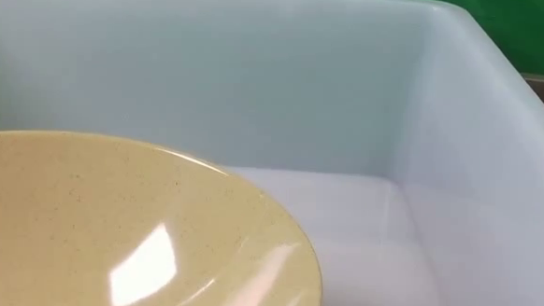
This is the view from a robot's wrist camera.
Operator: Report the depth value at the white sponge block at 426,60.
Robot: This image doesn't seem to have a white sponge block in it.
Operator: Can you tell how far the bowls at 10,277 is from the camera?
Robot: That's 16.6 inches.
